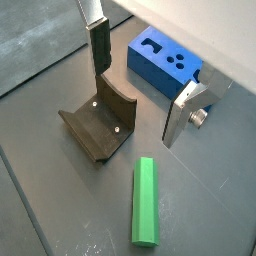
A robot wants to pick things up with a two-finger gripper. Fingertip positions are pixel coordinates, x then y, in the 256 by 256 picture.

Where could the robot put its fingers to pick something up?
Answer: [[126, 200], [162, 204]]

